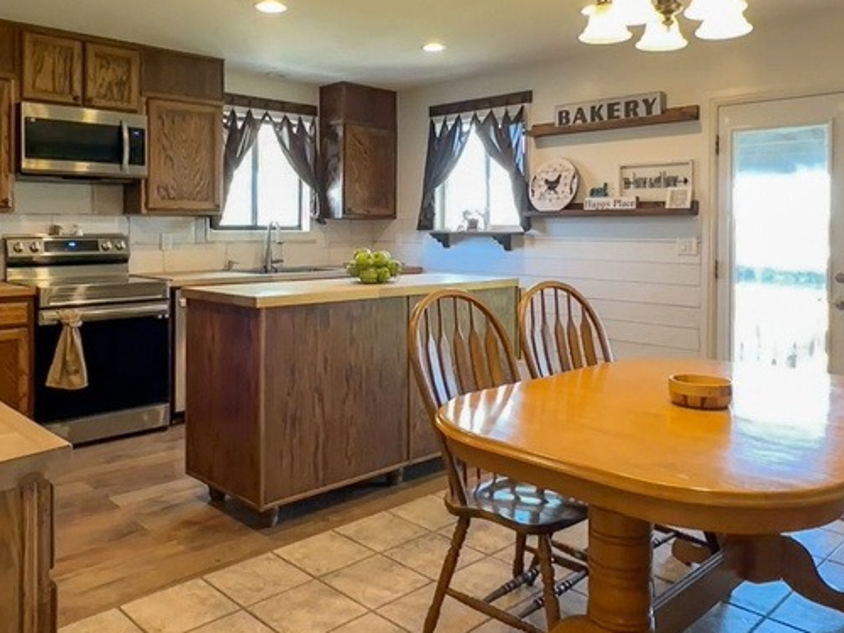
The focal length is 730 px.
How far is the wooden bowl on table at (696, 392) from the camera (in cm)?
185.3
